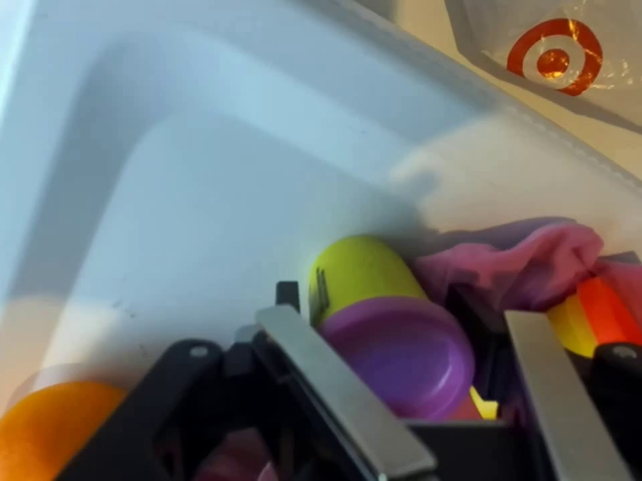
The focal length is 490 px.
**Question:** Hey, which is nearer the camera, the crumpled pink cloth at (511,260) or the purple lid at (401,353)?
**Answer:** The purple lid.

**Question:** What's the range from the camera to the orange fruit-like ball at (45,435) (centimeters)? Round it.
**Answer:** 17 centimeters.

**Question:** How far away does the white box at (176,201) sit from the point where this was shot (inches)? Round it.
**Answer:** 7 inches.

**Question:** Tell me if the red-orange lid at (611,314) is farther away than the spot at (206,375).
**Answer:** Yep.

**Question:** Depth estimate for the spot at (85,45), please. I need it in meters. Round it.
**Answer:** 0.14 meters.

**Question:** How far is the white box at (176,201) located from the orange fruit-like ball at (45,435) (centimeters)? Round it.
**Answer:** 9 centimeters.

